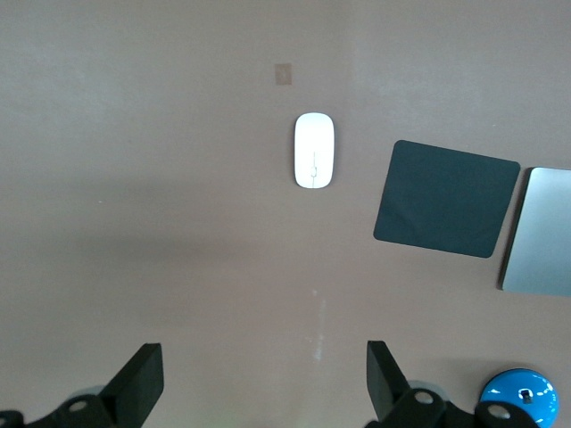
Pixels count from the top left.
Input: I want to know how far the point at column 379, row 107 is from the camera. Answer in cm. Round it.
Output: 52 centimetres.
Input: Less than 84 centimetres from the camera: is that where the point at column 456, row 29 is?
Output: Yes.
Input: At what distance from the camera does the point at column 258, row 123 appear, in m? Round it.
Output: 0.52 metres.
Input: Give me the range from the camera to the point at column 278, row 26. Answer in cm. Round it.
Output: 49 centimetres.
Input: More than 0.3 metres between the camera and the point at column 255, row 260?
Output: Yes.
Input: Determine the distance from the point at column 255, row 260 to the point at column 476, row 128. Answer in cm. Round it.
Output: 40 centimetres.
